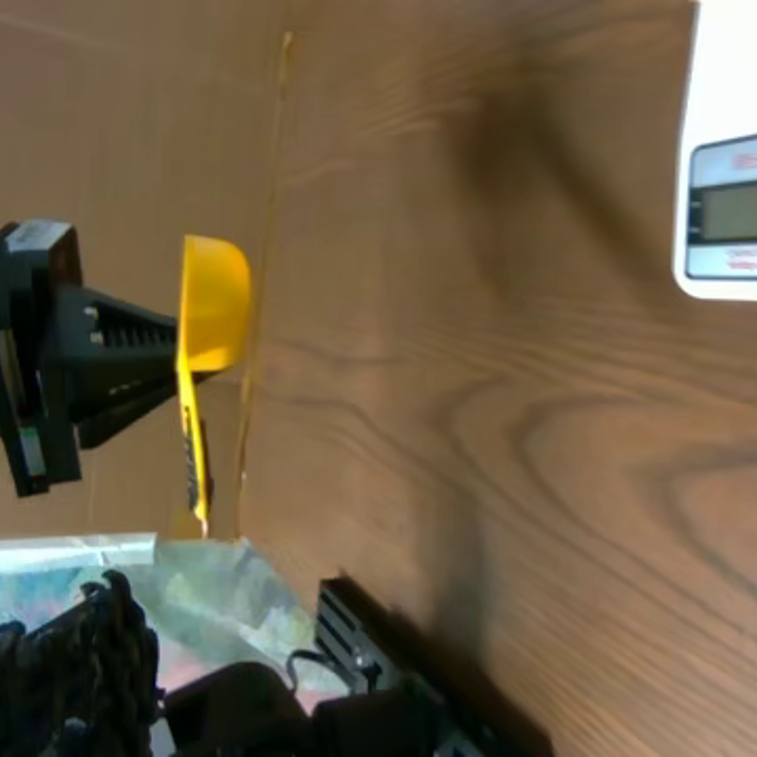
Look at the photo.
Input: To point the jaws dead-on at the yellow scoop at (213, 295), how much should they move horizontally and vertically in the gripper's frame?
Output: left by 11 cm, then down by 2 cm
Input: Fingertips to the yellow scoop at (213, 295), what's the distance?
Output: 24 cm
